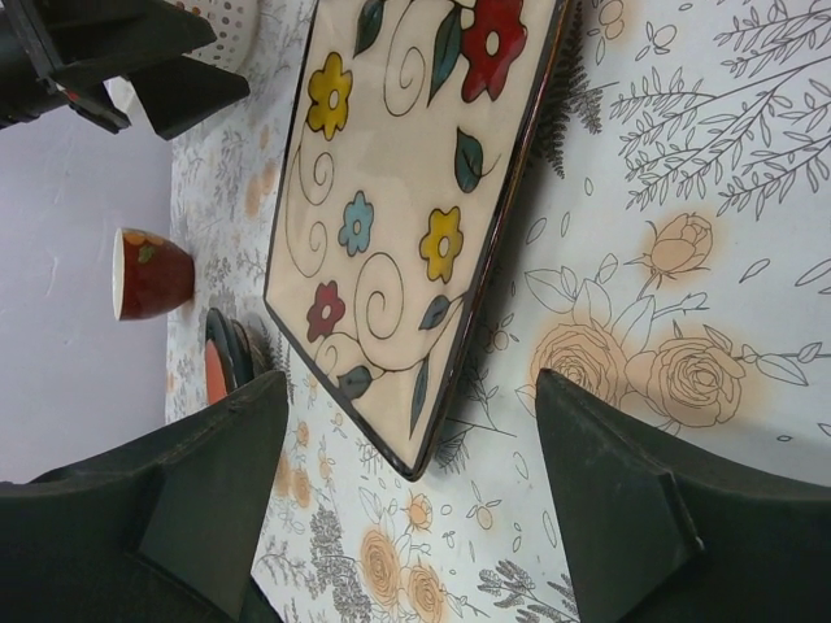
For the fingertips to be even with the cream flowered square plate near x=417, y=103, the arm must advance 148 millimeters.
